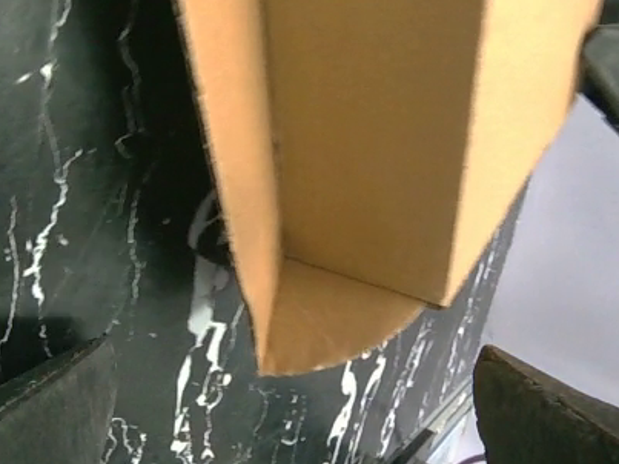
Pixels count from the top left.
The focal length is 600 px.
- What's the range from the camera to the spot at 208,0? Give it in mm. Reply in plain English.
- Roughly 121 mm from the viewpoint.
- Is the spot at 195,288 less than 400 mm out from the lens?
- Yes
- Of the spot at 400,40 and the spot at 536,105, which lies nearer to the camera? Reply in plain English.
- The spot at 400,40, by the look of it.
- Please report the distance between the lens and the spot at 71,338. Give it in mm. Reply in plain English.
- Depth: 142 mm.
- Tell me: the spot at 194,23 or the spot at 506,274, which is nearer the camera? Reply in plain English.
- The closer one is the spot at 194,23.
